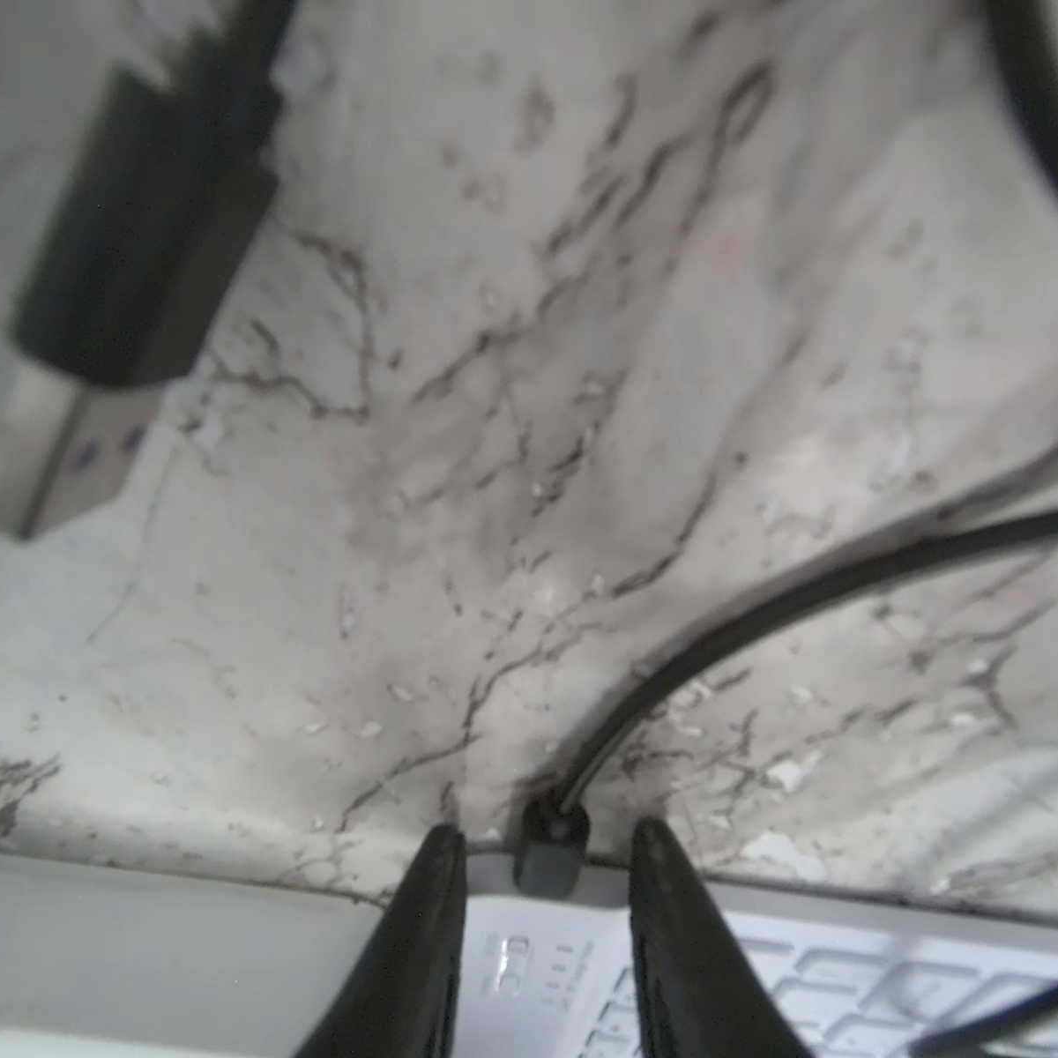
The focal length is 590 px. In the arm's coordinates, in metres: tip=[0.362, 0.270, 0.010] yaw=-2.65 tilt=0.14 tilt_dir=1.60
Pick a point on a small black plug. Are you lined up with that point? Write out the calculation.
Small black plug: pixel (549, 857)
Where the gripper would land: (536, 863)
Error right in the image ~ 0.001 m
Error up in the image ~ 0.005 m
Image right, in the arm's axes = (cos(yaw), sin(yaw)) = (cos(-2.65), sin(-2.65)) = (-0.882, -0.472)
Image up, in the arm's axes = (-sin(yaw), cos(yaw)) = (0.472, -0.882)
Move = error right * image right + error up * image up = 0.001 * (-0.882, -0.472) + 0.005 * (0.472, -0.882) = (0.001, -0.005) m
New position = tip + move = (0.362, 0.270) + (0.001, -0.005) = (0.363, 0.265) m
Distance to move = sqrt(0.001**2 + (-0.005)**2) = 0.005 m
Lined up (within 0.02 m)? 0.005 < 0.02, so yes
